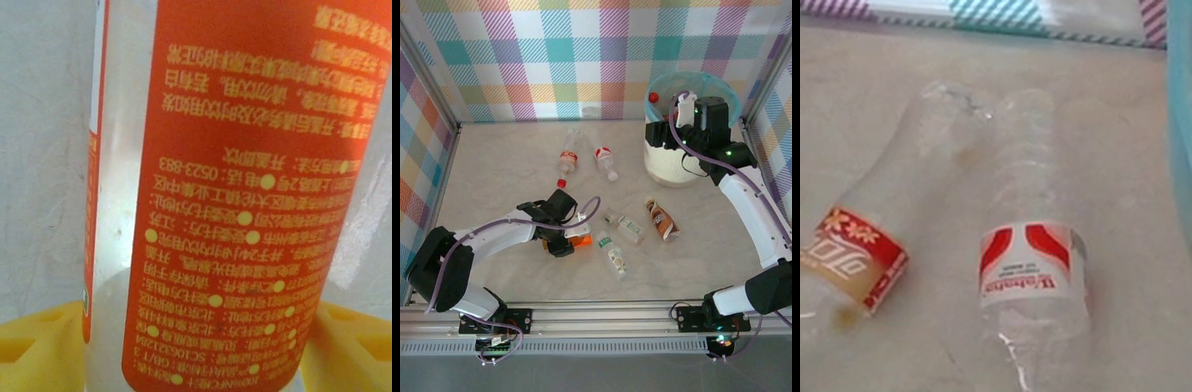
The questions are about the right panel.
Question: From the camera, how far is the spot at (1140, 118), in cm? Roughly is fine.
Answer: About 54cm.

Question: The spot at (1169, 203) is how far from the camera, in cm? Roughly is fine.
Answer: Estimated at 49cm.

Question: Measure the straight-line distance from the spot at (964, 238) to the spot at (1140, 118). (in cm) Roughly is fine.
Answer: 15cm or so.

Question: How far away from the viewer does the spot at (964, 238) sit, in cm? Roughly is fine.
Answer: Estimated at 53cm.

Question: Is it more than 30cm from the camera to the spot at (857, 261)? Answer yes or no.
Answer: yes

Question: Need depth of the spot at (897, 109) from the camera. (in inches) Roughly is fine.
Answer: 24in, roughly.

